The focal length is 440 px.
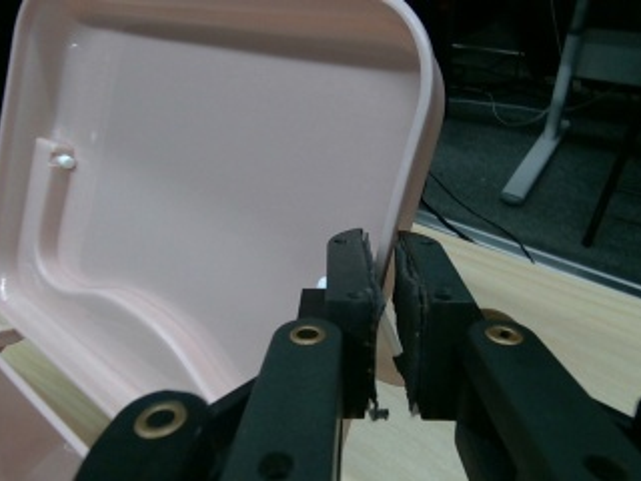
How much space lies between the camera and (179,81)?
0.210 m

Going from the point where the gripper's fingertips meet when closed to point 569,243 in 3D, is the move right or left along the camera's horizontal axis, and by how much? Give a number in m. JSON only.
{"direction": "right", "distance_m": 0.674}

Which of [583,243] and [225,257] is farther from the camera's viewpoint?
[583,243]

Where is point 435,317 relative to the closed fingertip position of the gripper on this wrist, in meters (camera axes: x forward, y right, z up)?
(-0.038, 0.005, -0.007)

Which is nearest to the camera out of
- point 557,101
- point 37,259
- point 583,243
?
point 37,259

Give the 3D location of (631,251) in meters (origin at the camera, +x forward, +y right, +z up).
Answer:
(1.114, 0.832, -0.030)

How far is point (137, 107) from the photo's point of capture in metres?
0.225

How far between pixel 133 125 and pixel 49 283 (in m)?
0.094

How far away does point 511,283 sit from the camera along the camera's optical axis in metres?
0.341

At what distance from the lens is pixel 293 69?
17.4cm

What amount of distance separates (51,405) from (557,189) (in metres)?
1.403

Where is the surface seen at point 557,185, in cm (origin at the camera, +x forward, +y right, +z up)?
(133.6, 75.2, 17.4)

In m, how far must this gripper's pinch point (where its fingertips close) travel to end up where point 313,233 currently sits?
0.062

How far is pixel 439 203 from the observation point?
1.358 metres

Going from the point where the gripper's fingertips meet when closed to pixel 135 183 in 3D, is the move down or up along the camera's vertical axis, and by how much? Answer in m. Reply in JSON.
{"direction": "up", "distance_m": 0.035}

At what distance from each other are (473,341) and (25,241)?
10.15 inches

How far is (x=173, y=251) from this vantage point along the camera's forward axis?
20.6 centimetres

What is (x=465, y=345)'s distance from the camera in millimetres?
70

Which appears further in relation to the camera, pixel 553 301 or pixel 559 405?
pixel 553 301

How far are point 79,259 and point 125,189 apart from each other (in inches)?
1.91

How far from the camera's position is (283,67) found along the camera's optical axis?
177mm

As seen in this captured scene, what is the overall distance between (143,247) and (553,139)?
61.50 inches

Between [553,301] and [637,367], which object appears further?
[553,301]

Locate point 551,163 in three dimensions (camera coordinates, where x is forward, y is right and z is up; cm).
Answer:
(142.0, 77.8, 25.9)

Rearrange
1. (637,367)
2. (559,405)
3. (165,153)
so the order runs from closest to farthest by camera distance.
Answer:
(559,405) < (165,153) < (637,367)

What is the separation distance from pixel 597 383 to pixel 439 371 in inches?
10.33

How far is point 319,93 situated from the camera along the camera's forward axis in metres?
0.168
